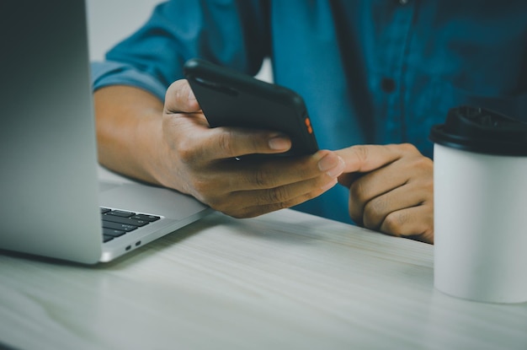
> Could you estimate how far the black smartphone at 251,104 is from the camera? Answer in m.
0.692 meters.
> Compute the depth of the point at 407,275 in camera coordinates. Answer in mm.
696 millimeters.
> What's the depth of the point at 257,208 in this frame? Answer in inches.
32.1 inches.
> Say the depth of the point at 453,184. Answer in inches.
24.9 inches.
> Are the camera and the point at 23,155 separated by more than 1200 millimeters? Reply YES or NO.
NO.
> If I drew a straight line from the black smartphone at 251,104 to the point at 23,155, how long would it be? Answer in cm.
19.3 centimeters.
